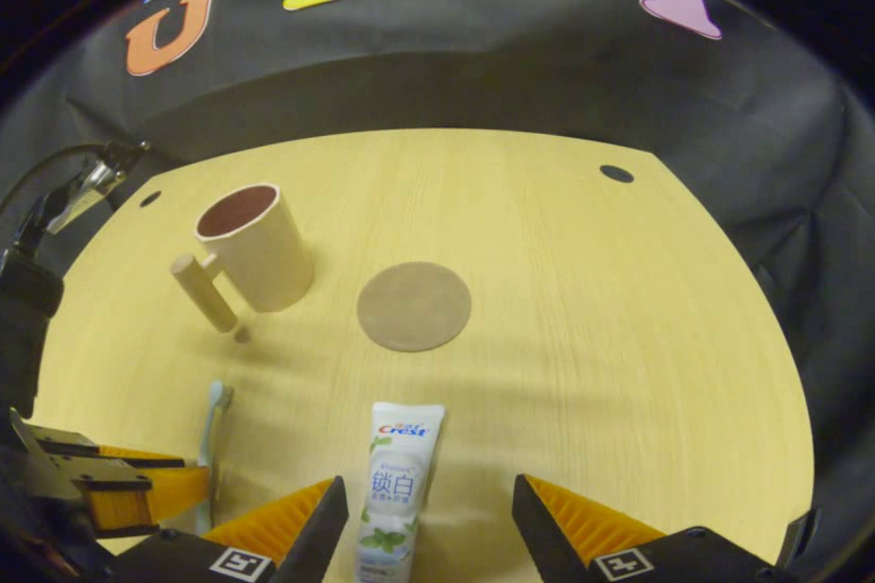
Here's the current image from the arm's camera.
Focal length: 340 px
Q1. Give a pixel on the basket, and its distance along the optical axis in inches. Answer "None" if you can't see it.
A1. None

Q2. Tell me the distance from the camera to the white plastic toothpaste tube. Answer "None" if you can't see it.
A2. About 5.8 in

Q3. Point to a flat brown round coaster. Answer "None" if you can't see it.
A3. (413, 307)

